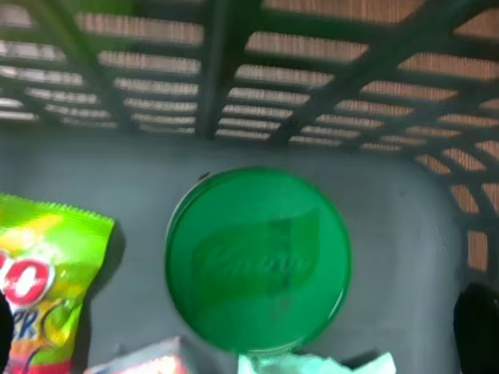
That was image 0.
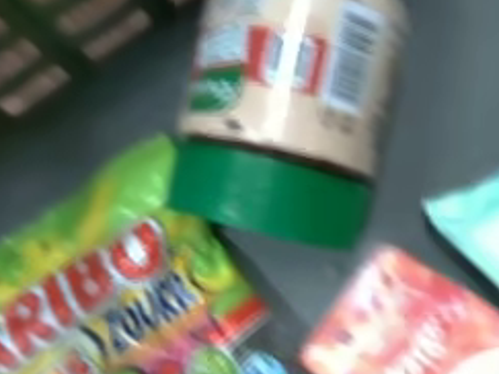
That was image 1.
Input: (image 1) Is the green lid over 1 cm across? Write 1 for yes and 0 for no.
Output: 1
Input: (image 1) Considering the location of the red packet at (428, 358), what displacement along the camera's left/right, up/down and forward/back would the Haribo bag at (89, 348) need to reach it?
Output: Right by 11.9 cm, down by 0.2 cm, back by 0.6 cm
